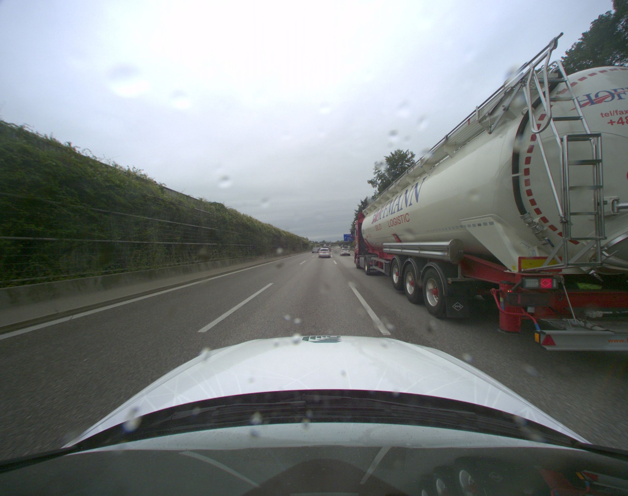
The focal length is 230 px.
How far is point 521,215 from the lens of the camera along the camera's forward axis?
2929 millimetres

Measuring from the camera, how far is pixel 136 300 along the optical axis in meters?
7.01

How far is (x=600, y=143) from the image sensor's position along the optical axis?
2.21m

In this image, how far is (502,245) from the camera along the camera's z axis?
3690 mm

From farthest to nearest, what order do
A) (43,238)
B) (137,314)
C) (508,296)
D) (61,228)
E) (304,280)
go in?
(304,280)
(61,228)
(43,238)
(137,314)
(508,296)

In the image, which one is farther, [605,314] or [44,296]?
[44,296]

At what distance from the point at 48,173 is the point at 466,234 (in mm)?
9858

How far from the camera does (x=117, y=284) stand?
7507 millimetres

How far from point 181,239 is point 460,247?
12.7m

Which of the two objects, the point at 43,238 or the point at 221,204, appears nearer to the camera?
the point at 43,238

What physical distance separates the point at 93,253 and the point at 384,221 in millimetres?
9921

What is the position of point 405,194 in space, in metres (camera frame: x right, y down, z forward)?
(2.52, -1.48, 6.78)

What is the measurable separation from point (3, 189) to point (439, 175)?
9698 millimetres

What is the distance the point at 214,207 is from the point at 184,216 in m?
4.31

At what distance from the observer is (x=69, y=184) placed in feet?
22.7

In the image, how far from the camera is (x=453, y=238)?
15.7ft

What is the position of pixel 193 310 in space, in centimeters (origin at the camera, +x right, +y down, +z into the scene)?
(-312, 157, 585)

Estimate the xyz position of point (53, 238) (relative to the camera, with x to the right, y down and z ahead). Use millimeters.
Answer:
(-7412, -226, 6569)

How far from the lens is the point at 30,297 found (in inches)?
208

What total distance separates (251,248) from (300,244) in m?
39.8

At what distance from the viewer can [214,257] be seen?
51.5 ft

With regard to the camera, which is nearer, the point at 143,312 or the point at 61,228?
the point at 143,312

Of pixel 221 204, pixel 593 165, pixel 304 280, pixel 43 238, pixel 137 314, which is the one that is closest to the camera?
pixel 593 165
